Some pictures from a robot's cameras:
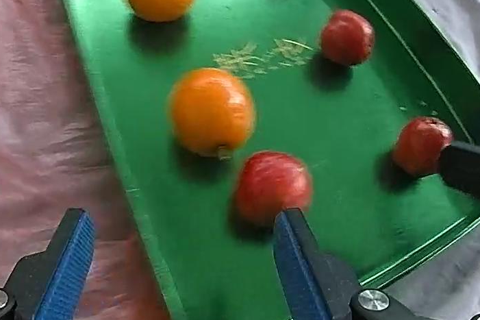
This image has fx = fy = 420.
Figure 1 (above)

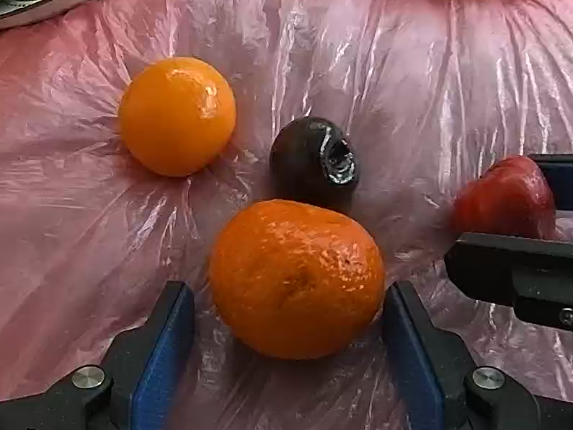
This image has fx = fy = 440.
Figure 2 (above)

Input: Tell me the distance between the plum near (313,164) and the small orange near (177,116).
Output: 1.7 in
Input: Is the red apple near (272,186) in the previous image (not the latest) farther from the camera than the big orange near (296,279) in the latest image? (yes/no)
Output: Yes
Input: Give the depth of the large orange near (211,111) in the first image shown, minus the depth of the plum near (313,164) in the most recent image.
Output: 2.5 in
